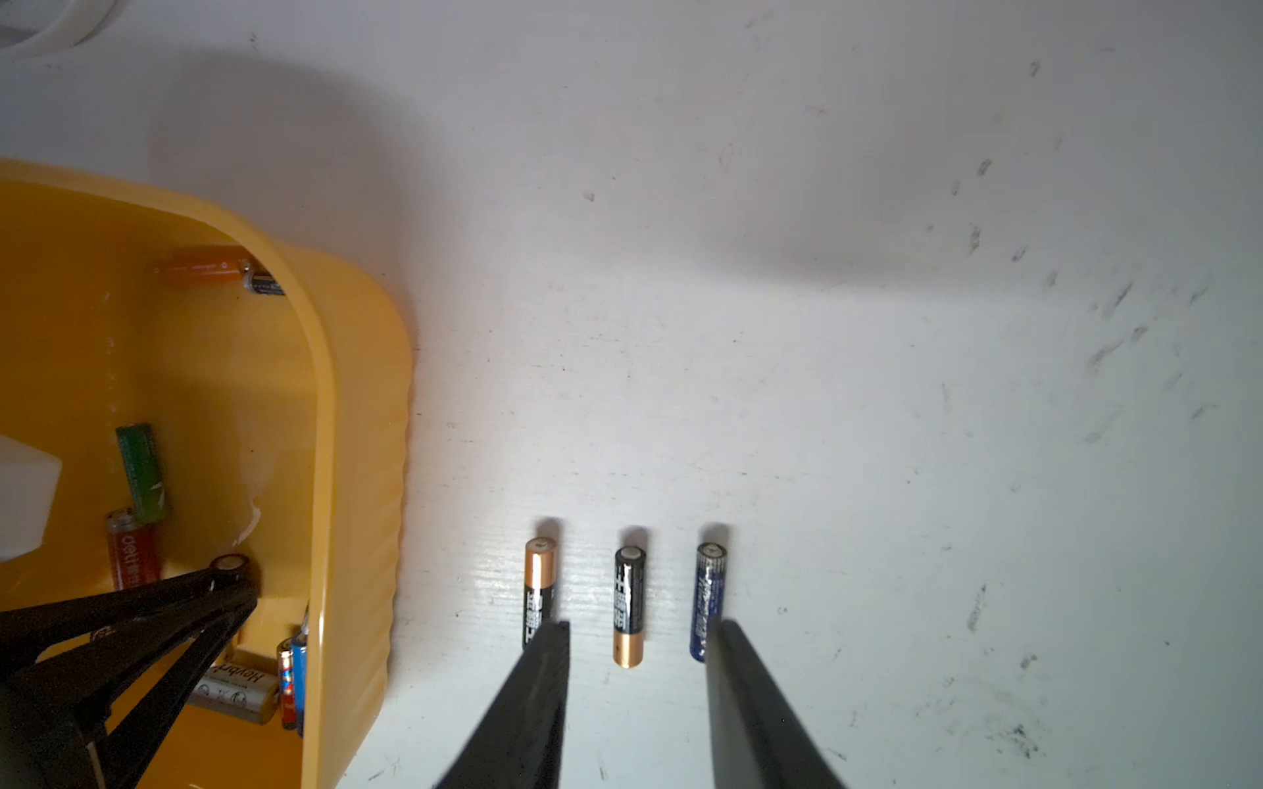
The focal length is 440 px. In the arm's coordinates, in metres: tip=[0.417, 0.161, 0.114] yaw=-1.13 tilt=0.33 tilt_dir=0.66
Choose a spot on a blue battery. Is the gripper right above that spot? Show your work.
Blue battery: pixel (712, 557)
Where the gripper would land: (649, 480)
Error right in the image ≈ 0.027 m
Error up in the image ≈ -0.027 m
Image right, in the arm's axes = (cos(yaw), sin(yaw)) = (cos(-1.13), sin(-1.13)) = (0.427, -0.904)
Image up, in the arm's axes = (-sin(yaw), cos(yaw)) = (0.904, 0.427)
Move = error right * image right + error up * image up = 0.027 * (0.427, -0.904) + (-0.027) * (0.904, 0.427) = (-0.013, -0.036) m
Goal = tip + move = (0.417, 0.161) + (-0.013, -0.036) = (0.404, 0.125) m
Length of the move = sqrt((-0.013)^2 + (-0.036)^2) = 0.038 m
Lined up (within 0.02 m)? 0.038 >= 0.02, so no
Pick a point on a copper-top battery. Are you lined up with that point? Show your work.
Copper-top battery: pixel (629, 560)
Where the gripper would land: (649, 480)
Error right in the image ≈ -0.007 m
Error up in the image ≈ -0.030 m
Image right, in the arm's axes = (cos(yaw), sin(yaw)) = (cos(-1.13), sin(-1.13)) = (0.427, -0.904)
Image up, in the arm's axes = (-sin(yaw), cos(yaw)) = (0.904, 0.427)
Move = error right * image right + error up * image up = -0.007 * (0.427, -0.904) + (-0.030) * (0.904, 0.427) = (-0.030, -0.006) m
Goal = tip + move = (0.417, 0.161) + (-0.030, -0.006) = (0.387, 0.155) m
Length of the move = sqrt((-0.030)^2 + (-0.006)^2) = 0.031 m
Lined up (within 0.02 m)? 0.031 >= 0.02, so no
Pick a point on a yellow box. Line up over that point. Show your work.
Yellow box: pixel (265, 384)
Where the gripper would land: (649, 480)
Error right in the image ≈ -0.173 m
Error up in the image ≈ 0.037 m
Image right, in the arm's axes = (cos(yaw), sin(yaw)) = (cos(-1.13), sin(-1.13)) = (0.427, -0.904)
Image up, in the arm's axes = (-sin(yaw), cos(yaw)) = (0.904, 0.427)
Move = error right * image right + error up * image up = -0.173 * (0.427, -0.904) + 0.037 * (0.904, 0.427) = (-0.040, 0.172) m
Goal = tip + move = (0.417, 0.161) + (-0.040, 0.172) = (0.377, 0.333) m
Length of the move = sqrt((-0.040)^2 + 0.172^2) = 0.177 m
Lined up before the move (within 0.02 m)? 0.177 >= 0.02, so no
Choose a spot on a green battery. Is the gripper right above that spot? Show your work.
Green battery: pixel (138, 448)
Where the gripper would land: (649, 480)
Error right in the image ≈ -0.230 m
Error up in the image ≈ 0.010 m
Image right, in the arm's axes = (cos(yaw), sin(yaw)) = (cos(-1.13), sin(-1.13)) = (0.427, -0.904)
Image up, in the arm's axes = (-sin(yaw), cos(yaw)) = (0.904, 0.427)
Move = error right * image right + error up * image up = -0.230 * (0.427, -0.904) + 0.010 * (0.904, 0.427) = (-0.089, 0.212) m
Goal = tip + move = (0.417, 0.161) + (-0.089, 0.212) = (0.328, 0.373) m
Length of the move = sqrt((-0.089)^2 + 0.212^2) = 0.230 m
Lined up (within 0.02 m)? 0.230 >= 0.02, so no
